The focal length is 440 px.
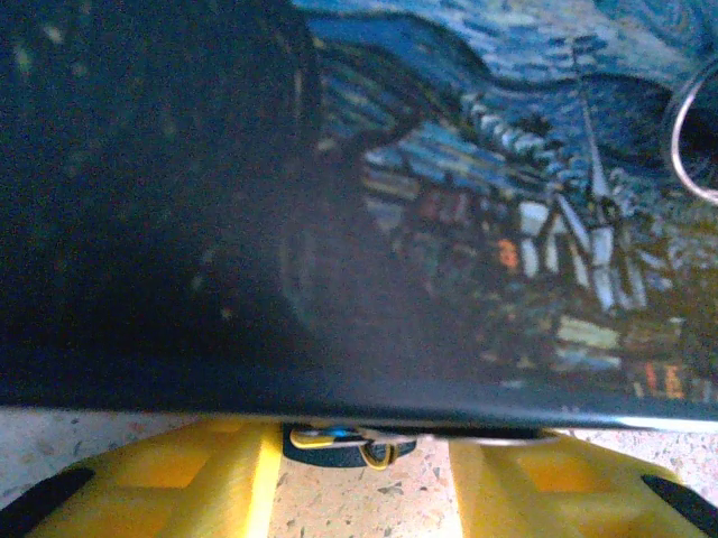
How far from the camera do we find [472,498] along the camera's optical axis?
77mm

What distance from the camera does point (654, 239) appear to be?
0.167 feet

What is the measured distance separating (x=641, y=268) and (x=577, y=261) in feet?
0.034

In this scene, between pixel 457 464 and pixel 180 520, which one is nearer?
pixel 180 520

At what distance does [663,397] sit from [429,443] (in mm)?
78

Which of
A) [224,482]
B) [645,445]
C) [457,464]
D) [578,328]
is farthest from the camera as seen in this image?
[645,445]

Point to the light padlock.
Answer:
[334, 441]

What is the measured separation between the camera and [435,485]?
0.363ft

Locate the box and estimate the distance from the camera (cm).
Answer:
(449, 224), 3.8 cm

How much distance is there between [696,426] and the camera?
0.046m

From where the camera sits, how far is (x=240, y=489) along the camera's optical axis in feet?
0.219

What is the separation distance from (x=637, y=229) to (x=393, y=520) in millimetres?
87

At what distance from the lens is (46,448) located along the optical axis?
8.1cm

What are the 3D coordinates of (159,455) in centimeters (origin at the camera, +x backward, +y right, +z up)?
(-7.0, -3.2, -3.0)

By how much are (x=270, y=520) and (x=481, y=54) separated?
9.6 cm

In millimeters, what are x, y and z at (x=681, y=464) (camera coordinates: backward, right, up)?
(-152, 113, -69)

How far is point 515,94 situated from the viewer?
47mm

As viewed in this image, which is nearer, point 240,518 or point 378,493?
point 240,518

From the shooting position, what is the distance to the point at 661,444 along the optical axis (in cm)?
15.1
